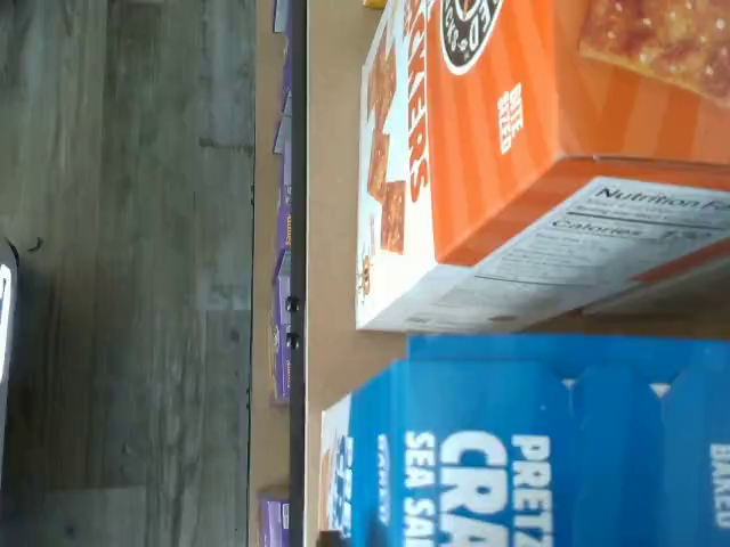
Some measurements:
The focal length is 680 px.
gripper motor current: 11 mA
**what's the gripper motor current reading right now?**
the gripper motor current is 11 mA.

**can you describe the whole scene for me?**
the view is turned on its side and shows an orange box of crackers and a blue box of pretzel crackers on a tan shelf. purple packages sit along another shelf past a dark edge strip. a greyish wood-look floor fills the left side.

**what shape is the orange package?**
a rectangular box

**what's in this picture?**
it's a sideways view of boxed snacks on a tan shelf, with a wood-look floor off to the left.

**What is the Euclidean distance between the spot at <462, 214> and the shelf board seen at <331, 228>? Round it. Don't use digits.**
six inches

